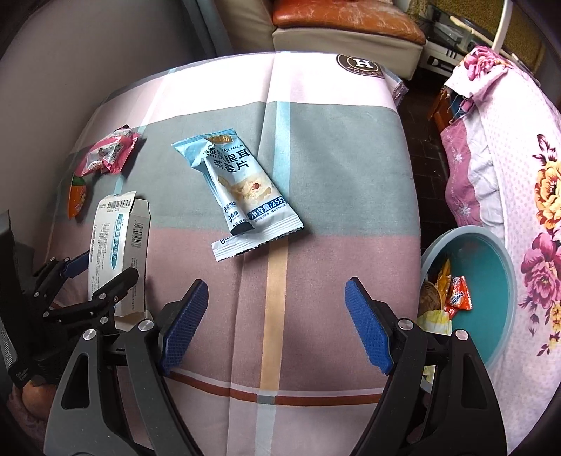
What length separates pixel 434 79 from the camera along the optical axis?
0.791m

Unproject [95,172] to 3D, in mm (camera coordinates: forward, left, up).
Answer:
(239, 283, 84)

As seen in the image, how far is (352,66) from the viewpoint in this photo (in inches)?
9.34

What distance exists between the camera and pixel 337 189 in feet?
0.603

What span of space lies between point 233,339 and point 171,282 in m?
0.076

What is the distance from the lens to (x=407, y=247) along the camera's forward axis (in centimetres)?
16.1

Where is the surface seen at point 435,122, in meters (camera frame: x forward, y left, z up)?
(0.563, -0.580, 0.379)

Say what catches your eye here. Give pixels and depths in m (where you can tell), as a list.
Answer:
- box (116, 245): 0.174 m
- light blue oatmeal sachet (242, 189): 0.174 m
- floral bedspread (526, 175)
- teal bin (491, 280)
- orange cushion (344, 17)

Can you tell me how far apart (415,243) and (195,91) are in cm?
33.5

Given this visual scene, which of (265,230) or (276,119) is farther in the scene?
(276,119)

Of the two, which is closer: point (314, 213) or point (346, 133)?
point (314, 213)

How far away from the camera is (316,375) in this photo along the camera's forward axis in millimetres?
140

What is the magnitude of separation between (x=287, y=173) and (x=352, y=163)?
0.063 meters

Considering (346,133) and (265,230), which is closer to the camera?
(265,230)

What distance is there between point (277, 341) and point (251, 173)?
0.141m

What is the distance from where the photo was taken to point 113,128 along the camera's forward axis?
26.6cm

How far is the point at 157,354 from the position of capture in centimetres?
6.0

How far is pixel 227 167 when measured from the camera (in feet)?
0.590
